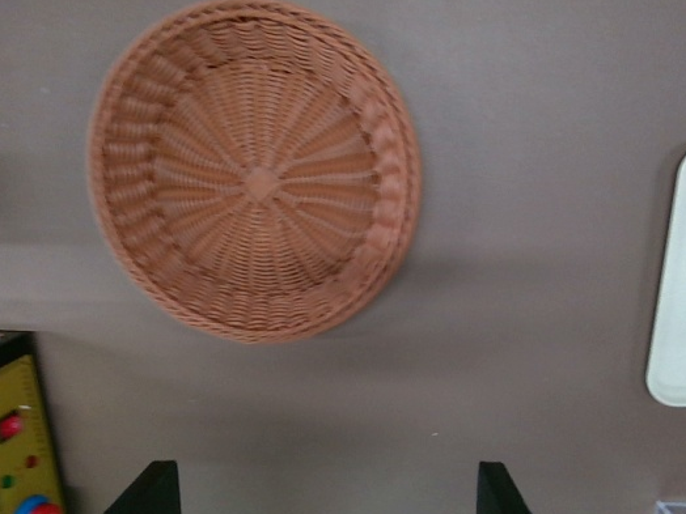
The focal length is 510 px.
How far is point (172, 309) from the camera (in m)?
0.478
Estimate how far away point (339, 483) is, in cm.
58.6
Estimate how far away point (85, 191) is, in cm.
50.6
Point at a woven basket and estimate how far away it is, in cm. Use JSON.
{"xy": [254, 153], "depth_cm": 48.0}
